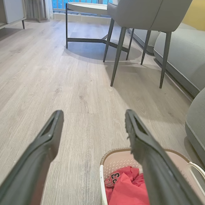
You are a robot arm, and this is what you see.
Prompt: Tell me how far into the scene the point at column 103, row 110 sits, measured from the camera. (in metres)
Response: The point at column 103, row 110 sits about 0.914 metres away.

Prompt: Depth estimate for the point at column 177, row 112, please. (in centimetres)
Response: Close to 96.8 centimetres.

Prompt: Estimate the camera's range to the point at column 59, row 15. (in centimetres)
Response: 297.1 centimetres or so.

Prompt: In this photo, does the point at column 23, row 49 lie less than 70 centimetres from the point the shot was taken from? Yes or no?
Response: no

